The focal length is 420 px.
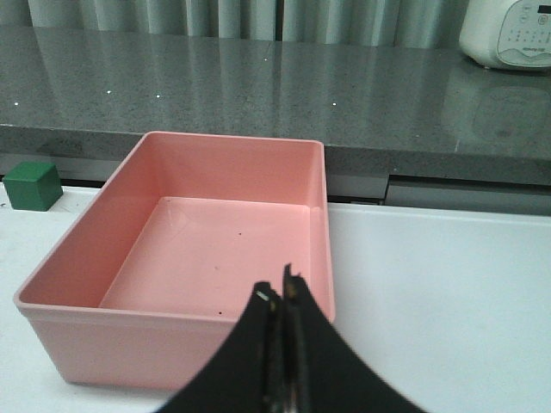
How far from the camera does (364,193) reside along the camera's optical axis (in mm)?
627

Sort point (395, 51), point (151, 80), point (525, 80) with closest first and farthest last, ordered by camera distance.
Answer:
point (151, 80) < point (525, 80) < point (395, 51)

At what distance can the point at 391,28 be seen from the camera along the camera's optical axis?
1084 mm

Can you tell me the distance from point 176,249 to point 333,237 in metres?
0.20

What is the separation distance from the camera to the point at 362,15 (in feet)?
3.56

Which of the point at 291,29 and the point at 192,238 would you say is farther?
the point at 291,29

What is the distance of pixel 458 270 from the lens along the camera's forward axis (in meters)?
0.51

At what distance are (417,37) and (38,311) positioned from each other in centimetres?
107.6

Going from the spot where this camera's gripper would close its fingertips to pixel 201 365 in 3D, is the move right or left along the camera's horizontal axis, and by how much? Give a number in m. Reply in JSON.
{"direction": "left", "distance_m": 0.060}

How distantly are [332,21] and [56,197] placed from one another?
2.570 ft

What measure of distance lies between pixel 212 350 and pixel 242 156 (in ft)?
0.99

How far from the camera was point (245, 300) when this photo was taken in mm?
452

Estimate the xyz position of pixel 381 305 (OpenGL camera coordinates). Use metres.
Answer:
(0.117, -0.117, -0.456)

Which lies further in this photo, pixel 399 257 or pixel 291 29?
pixel 291 29

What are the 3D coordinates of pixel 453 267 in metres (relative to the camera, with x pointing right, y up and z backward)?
(0.217, -0.085, -0.512)

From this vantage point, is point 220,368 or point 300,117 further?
point 300,117

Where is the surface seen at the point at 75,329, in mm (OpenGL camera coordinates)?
(-149, -100, -322)

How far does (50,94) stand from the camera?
706 millimetres

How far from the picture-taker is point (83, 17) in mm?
1157

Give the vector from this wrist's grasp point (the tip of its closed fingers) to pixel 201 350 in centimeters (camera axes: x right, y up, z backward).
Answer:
(-5.8, -8.6, -21.1)

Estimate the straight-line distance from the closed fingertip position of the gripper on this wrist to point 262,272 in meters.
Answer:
0.38

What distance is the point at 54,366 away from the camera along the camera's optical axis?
356 millimetres

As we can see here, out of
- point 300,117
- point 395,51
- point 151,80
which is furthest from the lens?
point 395,51

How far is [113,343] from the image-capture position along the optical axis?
33.0 cm

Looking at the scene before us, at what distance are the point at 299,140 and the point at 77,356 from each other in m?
0.35

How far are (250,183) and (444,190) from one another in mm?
280

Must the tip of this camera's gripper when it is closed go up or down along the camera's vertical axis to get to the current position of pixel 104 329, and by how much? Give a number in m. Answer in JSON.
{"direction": "down", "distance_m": 0.067}
